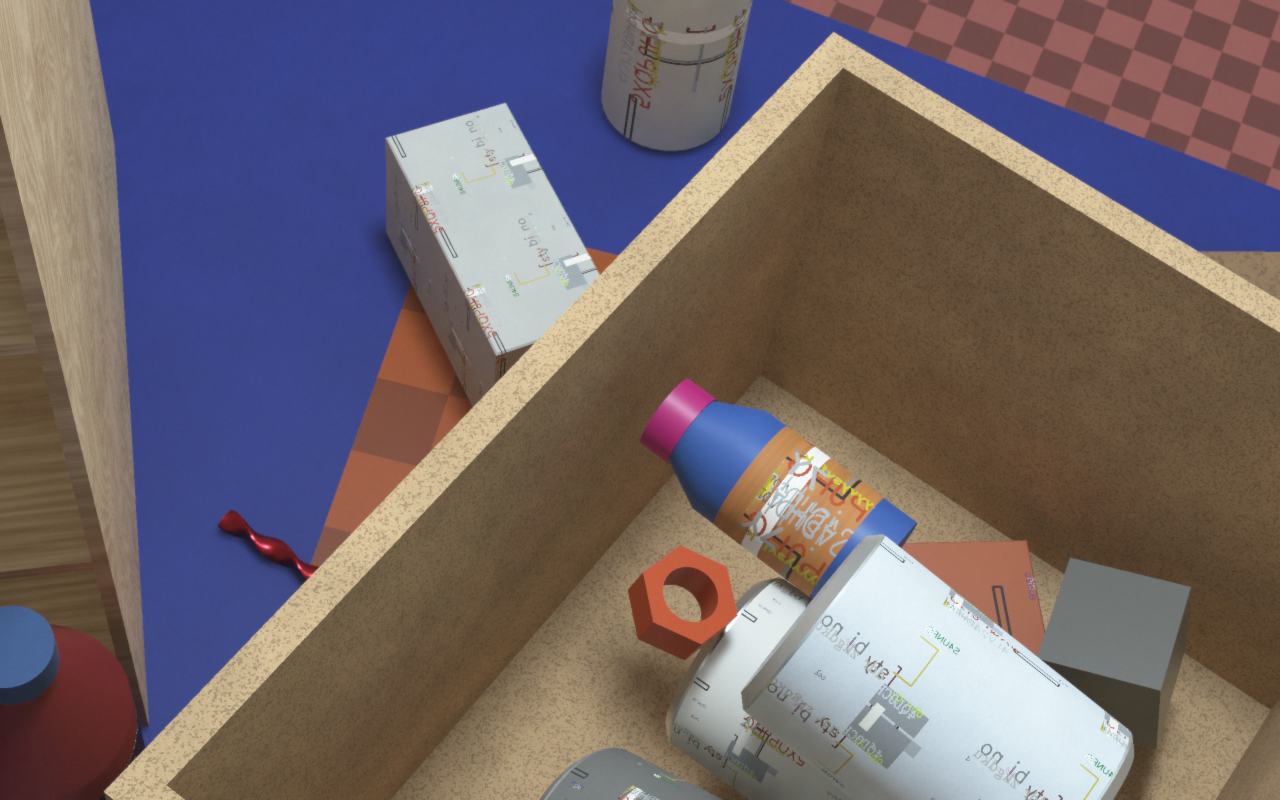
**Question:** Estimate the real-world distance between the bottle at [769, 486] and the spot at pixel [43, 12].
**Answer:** approximately 29.7 centimetres

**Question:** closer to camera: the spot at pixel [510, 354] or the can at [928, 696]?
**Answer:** the can at [928, 696]

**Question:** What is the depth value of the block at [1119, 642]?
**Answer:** approximately 83.7 centimetres

